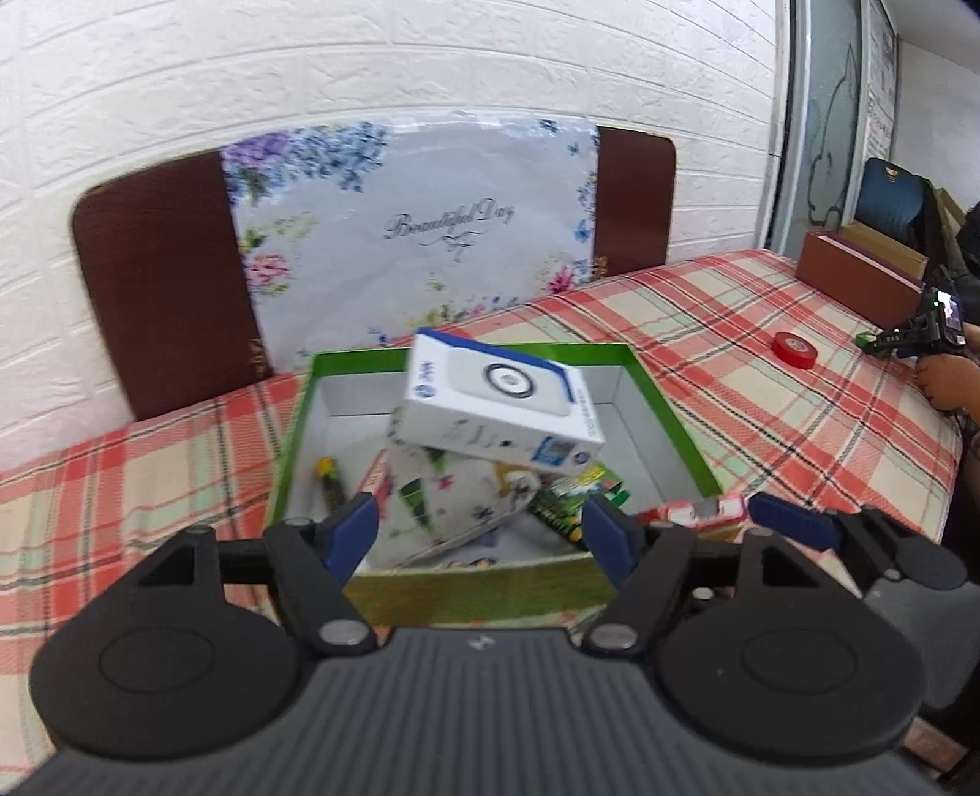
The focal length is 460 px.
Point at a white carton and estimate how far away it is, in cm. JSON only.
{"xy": [474, 399], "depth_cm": 25.0}
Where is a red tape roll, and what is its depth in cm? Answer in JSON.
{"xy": [791, 349], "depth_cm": 51.1}
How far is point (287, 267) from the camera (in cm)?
42.2
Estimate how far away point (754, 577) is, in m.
0.068
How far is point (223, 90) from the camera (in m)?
0.311
